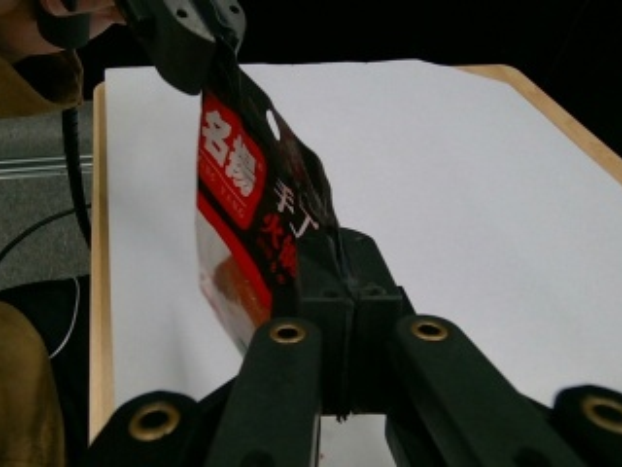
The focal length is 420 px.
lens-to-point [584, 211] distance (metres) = 0.418
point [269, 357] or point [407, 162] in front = point [269, 357]
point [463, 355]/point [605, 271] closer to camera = point [463, 355]
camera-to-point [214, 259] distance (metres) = 0.175
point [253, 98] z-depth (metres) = 0.118
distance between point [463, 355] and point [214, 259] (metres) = 0.127
